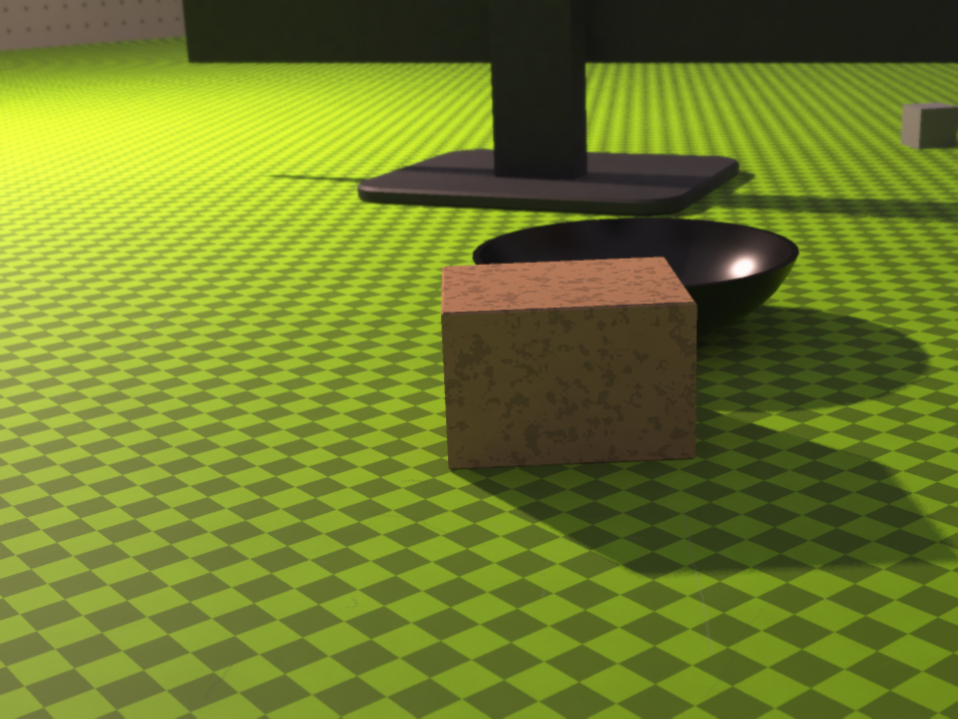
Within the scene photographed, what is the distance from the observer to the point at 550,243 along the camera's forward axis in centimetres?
59.8

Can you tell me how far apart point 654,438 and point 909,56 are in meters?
0.449

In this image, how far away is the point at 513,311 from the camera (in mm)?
398

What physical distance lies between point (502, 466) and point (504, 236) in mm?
190

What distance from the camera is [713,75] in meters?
1.542

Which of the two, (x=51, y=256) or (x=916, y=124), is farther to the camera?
(x=916, y=124)

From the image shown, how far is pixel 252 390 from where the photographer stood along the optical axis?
49.5cm

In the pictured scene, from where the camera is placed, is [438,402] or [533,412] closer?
[533,412]

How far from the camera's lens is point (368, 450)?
0.432 meters

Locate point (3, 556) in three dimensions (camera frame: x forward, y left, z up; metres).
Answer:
(0.365, 0.130, -0.054)

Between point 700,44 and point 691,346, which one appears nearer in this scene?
point 691,346

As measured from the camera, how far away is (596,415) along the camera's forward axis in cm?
40.8

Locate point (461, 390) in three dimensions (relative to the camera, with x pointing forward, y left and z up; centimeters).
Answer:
(40.5, 0.5, -1.0)

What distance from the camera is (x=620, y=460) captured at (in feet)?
1.353

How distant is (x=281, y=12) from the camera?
93.0cm

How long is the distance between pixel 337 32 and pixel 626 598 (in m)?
0.666

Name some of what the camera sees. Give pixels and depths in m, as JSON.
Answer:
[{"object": "box", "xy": [568, 363], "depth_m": 0.403}]

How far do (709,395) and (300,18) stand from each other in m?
0.558
